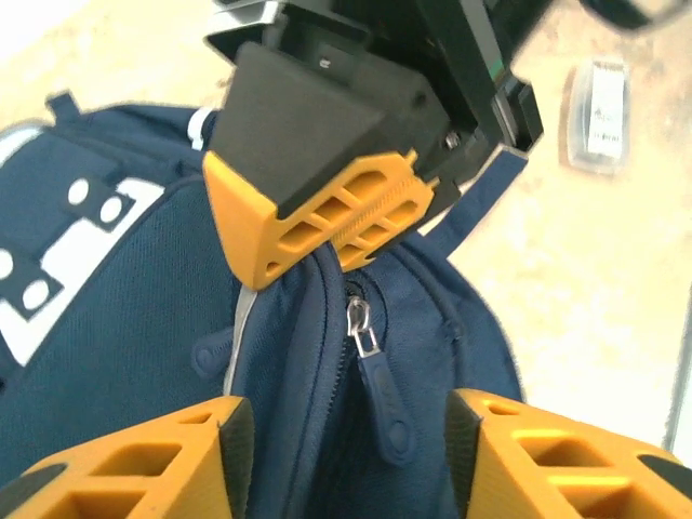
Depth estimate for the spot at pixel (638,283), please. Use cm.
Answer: 29
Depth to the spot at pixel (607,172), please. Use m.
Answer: 0.34
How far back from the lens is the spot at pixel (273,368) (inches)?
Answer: 5
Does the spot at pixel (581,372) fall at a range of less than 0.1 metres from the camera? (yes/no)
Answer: No.
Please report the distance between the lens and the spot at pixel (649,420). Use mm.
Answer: 250
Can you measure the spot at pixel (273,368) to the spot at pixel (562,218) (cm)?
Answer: 28
